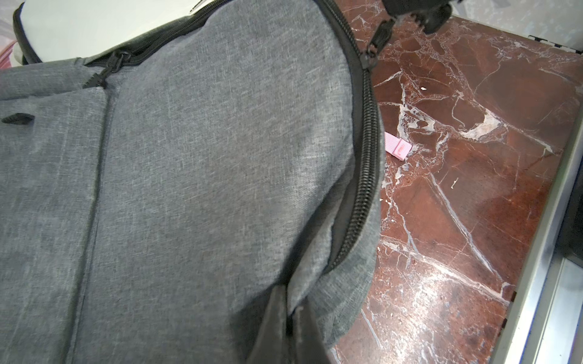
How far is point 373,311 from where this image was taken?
199 millimetres

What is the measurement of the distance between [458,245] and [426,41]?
334 millimetres

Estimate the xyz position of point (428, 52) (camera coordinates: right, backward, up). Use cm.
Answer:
(23.6, -34.7, 20.5)

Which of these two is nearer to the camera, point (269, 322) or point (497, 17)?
point (269, 322)

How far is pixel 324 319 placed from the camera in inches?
3.34

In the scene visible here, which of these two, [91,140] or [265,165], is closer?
[265,165]

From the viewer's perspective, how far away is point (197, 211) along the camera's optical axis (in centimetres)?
12.8

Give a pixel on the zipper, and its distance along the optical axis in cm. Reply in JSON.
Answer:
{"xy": [366, 176], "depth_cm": 9.3}

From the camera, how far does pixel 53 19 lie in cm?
30.6

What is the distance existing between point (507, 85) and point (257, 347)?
0.452 m

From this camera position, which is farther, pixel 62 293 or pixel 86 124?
pixel 86 124

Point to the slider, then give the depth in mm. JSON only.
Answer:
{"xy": [367, 58], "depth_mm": 108}

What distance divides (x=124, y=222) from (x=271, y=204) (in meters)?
0.120

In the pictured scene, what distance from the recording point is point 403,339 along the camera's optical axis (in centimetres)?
18.9

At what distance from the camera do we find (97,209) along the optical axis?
15.9cm

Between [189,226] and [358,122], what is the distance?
0.115 meters

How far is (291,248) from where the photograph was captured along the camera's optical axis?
0.097 metres

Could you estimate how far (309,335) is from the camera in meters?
0.065

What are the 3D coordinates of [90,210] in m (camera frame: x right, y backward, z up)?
(-0.153, -0.157, -0.022)
